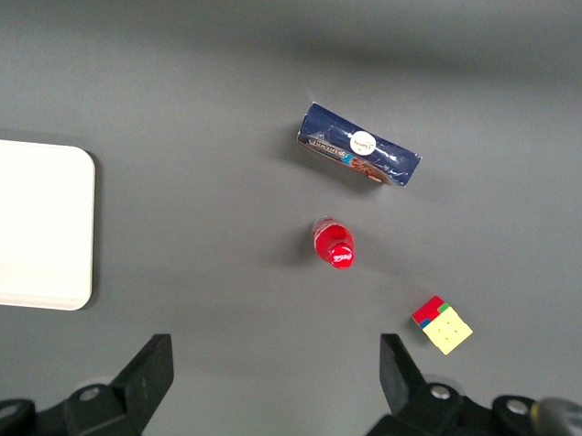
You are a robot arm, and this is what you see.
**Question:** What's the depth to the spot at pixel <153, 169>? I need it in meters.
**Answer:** Its depth is about 0.562 meters.

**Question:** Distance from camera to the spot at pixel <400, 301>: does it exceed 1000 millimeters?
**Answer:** no

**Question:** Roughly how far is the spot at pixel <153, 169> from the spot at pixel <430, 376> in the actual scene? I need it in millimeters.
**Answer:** I'd say 575 millimeters.

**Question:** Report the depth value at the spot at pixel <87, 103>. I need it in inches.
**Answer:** Depth: 21.7 inches.

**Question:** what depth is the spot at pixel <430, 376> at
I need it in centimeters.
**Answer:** It's 59.7 centimeters away.

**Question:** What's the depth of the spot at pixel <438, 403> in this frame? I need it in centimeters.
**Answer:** Close to 8.9 centimeters.

